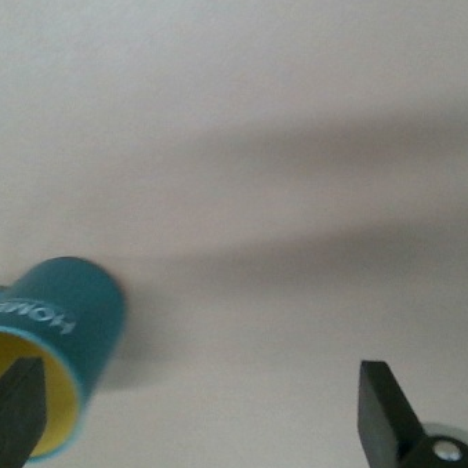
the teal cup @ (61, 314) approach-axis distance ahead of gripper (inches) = 5
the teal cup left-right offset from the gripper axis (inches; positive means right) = -3
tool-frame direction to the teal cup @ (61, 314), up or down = down
